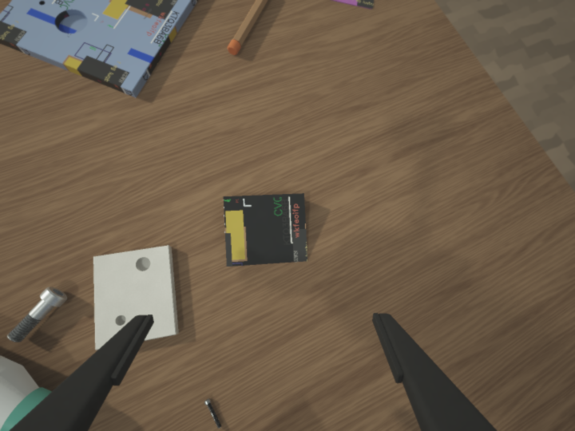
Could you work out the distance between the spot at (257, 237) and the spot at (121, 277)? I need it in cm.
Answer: 10.7
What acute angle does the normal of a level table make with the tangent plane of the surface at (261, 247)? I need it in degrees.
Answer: 75
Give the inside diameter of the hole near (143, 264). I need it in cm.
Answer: 1.1
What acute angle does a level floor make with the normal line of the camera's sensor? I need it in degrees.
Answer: 74
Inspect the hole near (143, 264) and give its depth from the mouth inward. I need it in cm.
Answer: 0.6
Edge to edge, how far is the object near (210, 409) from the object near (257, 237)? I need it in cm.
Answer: 9.5
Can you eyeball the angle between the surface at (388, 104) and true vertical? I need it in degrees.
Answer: 90
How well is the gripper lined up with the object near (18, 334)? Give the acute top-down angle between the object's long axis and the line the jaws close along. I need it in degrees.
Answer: 54
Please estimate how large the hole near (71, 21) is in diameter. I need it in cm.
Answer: 2.8
